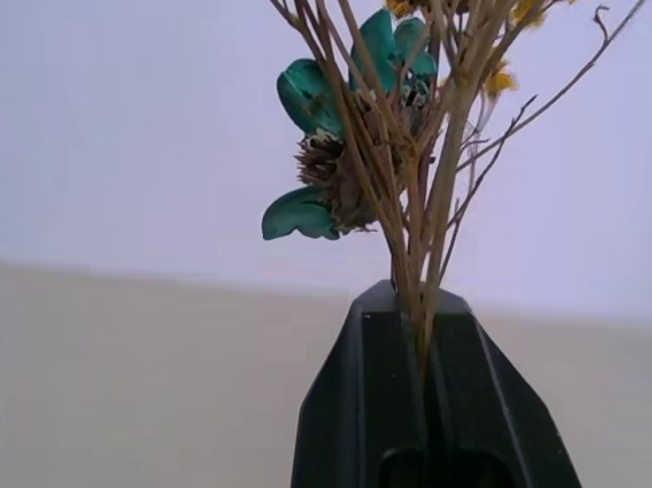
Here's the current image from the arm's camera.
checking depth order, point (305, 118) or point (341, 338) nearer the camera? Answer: Point (341, 338)
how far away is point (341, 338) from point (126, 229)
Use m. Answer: 0.557 m
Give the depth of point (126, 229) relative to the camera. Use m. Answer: 0.587 m
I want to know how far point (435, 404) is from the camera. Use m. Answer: 0.066 m
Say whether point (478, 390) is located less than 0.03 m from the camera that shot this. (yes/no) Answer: No
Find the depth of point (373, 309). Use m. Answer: 0.077 m
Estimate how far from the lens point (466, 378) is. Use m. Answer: 0.067 m
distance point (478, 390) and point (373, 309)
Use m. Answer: 0.019 m
